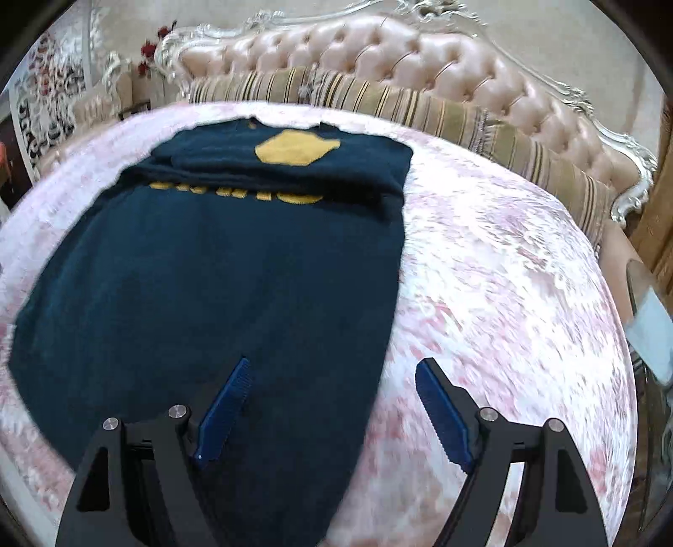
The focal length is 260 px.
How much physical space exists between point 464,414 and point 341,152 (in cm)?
24.3

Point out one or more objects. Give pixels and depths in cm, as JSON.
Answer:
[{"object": "pink-mottled bed", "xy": [504, 294], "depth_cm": 18.9}, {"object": "navy shirt", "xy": [219, 269], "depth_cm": 17.0}]

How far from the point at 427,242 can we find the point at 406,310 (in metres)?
0.080

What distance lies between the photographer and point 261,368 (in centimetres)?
13.2

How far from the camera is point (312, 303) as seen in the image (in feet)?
0.524

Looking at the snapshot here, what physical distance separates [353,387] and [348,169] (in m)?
0.177

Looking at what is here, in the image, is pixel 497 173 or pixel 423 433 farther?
pixel 497 173

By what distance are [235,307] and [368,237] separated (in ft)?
0.367

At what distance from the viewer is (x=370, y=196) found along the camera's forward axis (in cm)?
21.7

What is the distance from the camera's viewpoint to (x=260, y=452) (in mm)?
103

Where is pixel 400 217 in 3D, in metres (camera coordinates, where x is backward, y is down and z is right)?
(-0.204, -0.061, 0.057)

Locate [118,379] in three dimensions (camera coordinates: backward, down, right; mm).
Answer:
(-112, 54, -131)

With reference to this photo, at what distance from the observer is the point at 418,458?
114 millimetres

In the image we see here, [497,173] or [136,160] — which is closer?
[136,160]

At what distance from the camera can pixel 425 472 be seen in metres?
0.109

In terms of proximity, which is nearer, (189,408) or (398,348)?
(189,408)

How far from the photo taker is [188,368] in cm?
12.6

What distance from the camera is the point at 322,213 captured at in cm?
21.5
